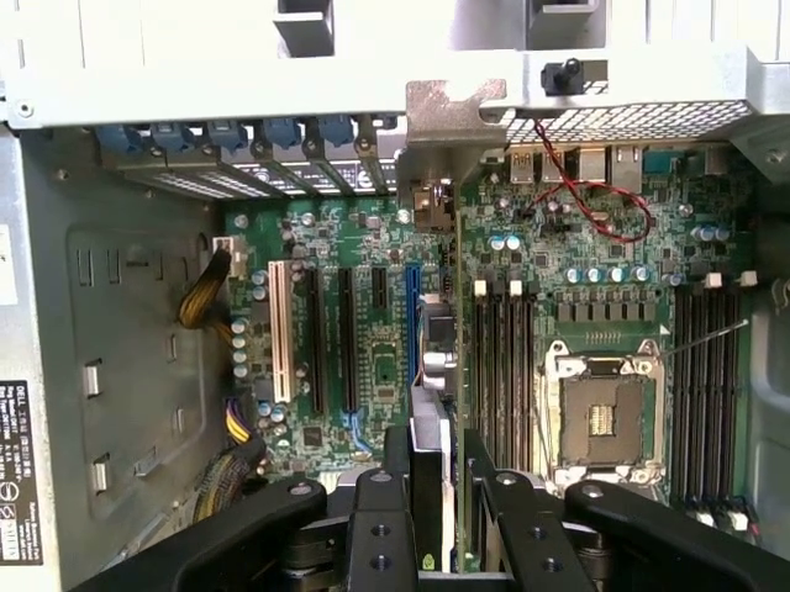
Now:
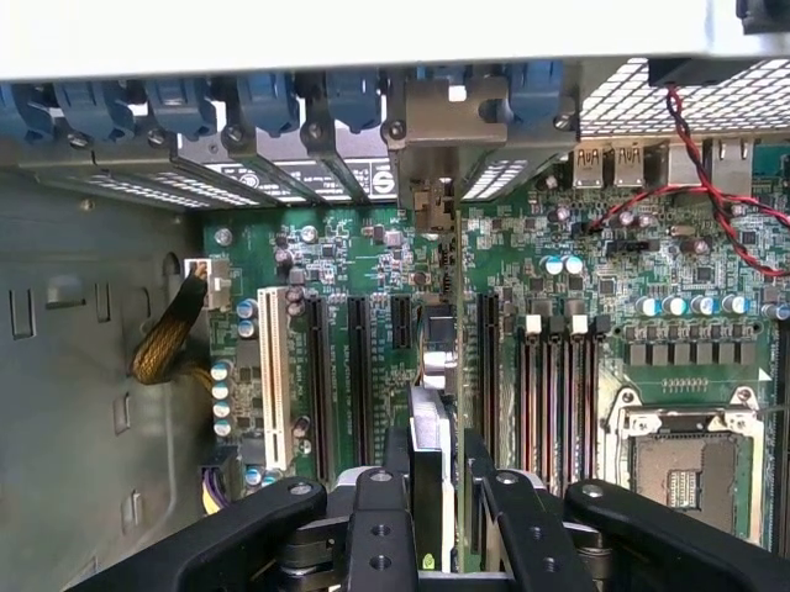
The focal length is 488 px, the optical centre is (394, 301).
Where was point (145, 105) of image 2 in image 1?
[200, 128]
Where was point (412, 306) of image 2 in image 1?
[389, 275]
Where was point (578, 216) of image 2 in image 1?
[517, 205]
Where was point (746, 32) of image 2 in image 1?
[547, 95]
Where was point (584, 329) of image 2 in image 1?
[519, 291]
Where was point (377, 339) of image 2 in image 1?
[361, 302]
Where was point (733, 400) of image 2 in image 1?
[640, 349]
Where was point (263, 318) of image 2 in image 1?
[273, 284]
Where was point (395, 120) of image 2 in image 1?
[362, 138]
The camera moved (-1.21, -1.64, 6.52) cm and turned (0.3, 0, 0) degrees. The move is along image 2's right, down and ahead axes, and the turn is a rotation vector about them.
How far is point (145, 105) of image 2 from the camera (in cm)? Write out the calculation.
In image 1: (200, 128)
Lens distortion: small
Corrected for the turn = (200, 128) rotated by (-0.3, 0, 0) degrees = (200, 131)
Parallax in x = 200 - 145 = 55 px
Pixels from centre = 200 - 394 = -194 px
Depth = (focal length × move right - pixels from centre × move ahead) / parallax = (488 × (-1.21) - (-194) × 6.52) / 55 = (-590.48 - (-1264.88)) / 55 = 674.4 / 55 = 12.3 cm
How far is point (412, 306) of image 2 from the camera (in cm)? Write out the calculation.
In image 1: (389, 275)
Lens distortion: small
Corrected for the turn = (389, 275) rotated by (-0.3, 0, 0) degrees = (389, 278)
Parallax in y = 278 - 306 = -28 px
Pixels from centre = 278 - 301 = -23 px
Depth = (focal length × move down - pixels from centre × move ahead) / parallax = (488 × (-1.64) - (-23) × 6.52) / (-28) = (-800.32 - (-149.96)) / (-28) = -650.36 / (-28) = 23.2 cm
